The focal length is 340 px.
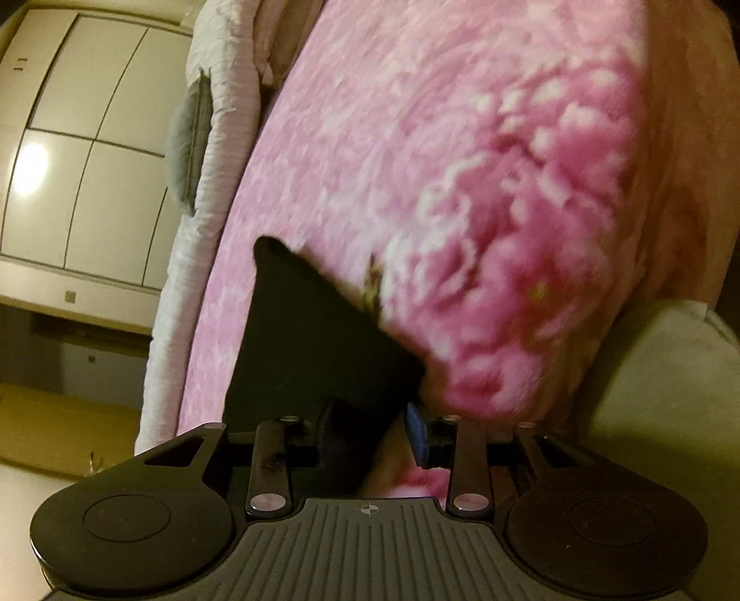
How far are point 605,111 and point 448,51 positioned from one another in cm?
14.1

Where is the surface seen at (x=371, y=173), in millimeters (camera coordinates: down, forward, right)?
(-109, 240, -1)

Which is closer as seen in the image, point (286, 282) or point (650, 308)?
point (650, 308)

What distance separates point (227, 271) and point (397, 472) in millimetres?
619

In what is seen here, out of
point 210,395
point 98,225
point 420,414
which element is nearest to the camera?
point 420,414

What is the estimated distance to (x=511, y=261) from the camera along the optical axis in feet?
0.434

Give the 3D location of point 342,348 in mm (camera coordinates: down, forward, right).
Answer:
(16, 186, -16)

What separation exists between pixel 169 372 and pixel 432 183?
37.76 inches

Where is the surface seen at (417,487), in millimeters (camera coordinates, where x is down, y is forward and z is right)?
(83, 154, 22)

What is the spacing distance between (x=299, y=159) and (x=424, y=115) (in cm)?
27.8

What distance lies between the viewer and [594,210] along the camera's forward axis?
108 millimetres

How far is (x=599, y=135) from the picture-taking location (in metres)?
0.102

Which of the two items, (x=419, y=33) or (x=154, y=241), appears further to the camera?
(x=154, y=241)

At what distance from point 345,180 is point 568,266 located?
0.702 feet

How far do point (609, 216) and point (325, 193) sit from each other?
25.7cm

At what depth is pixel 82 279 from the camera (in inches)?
63.72

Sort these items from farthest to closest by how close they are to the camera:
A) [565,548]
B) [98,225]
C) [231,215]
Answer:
[98,225], [231,215], [565,548]

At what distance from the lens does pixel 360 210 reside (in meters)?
0.241

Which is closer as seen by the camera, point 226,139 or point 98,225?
point 226,139

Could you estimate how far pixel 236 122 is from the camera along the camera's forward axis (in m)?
0.684

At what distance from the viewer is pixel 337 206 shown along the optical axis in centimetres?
27.8

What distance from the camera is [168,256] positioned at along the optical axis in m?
1.907

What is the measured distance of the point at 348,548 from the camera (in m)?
0.046
